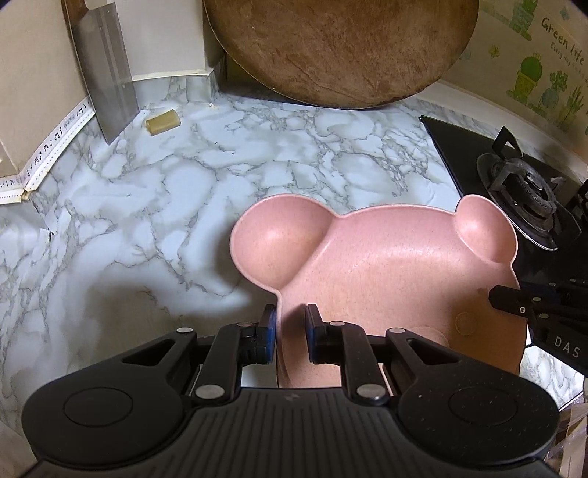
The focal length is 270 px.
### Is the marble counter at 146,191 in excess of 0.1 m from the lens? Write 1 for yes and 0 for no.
1

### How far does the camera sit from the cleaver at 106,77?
Roughly 0.250 m from the viewpoint.

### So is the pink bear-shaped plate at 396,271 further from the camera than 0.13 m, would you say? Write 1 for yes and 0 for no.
1

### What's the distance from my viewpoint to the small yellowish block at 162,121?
Roughly 0.313 m.

